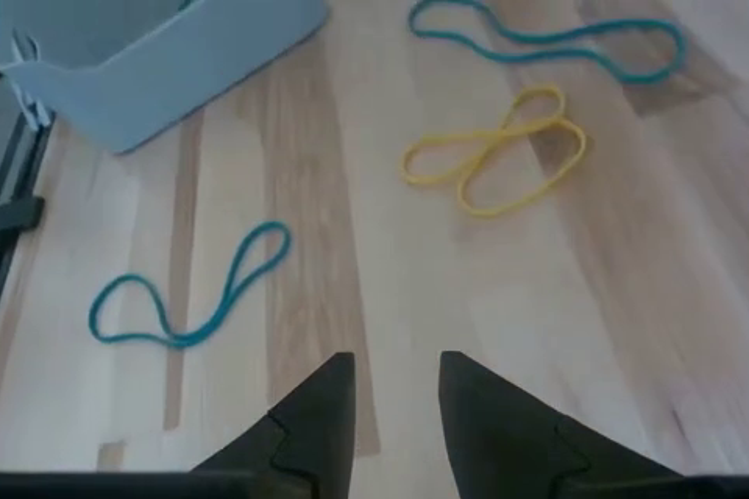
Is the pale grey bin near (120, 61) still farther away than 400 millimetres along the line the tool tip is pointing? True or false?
false
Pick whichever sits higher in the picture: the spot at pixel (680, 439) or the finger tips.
the finger tips
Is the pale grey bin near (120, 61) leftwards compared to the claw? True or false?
true
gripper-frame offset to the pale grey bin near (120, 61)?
141 millimetres left / 74 millimetres up / 214 millimetres forward
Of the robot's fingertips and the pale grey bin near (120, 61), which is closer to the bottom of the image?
the robot's fingertips
